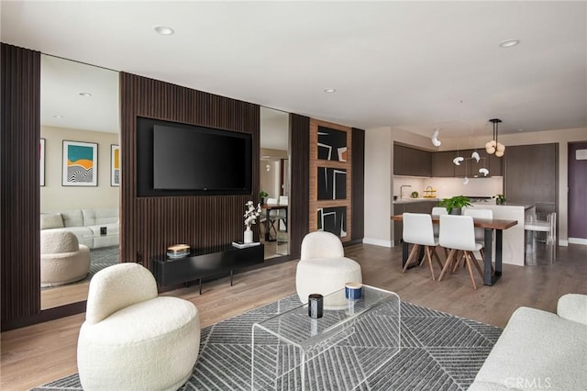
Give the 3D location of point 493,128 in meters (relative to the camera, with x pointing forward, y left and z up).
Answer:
(6.71, -4.18, 1.39)

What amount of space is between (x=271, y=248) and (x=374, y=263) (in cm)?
170

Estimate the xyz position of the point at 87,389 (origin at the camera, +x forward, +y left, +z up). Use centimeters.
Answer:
(184, 118, -111)

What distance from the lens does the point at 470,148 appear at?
8070 mm

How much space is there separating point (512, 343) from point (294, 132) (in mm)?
4365

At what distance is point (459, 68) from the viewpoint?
10.9 feet

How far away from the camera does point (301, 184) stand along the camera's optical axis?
5621 mm

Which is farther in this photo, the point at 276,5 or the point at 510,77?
the point at 510,77

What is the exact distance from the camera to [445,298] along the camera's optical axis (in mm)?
3553

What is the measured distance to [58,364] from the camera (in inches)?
89.4

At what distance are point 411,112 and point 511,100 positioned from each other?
1.36 m

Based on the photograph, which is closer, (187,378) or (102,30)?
(187,378)

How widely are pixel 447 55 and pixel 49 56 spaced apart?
3705 millimetres

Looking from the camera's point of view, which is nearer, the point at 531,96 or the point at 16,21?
the point at 16,21

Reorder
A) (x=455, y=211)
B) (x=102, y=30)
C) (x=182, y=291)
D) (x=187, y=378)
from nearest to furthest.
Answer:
(x=187, y=378), (x=102, y=30), (x=182, y=291), (x=455, y=211)

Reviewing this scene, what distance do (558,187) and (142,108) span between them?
8.13 metres

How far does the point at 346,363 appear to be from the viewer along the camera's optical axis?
2289 mm

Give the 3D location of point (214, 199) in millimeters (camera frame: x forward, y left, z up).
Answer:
(4297, 1061, -55)

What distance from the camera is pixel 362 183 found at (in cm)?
705

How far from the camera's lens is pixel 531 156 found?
718 centimetres

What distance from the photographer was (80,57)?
305 cm

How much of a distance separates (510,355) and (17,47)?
167 inches

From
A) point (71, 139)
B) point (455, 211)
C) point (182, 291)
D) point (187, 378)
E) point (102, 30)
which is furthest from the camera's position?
point (455, 211)
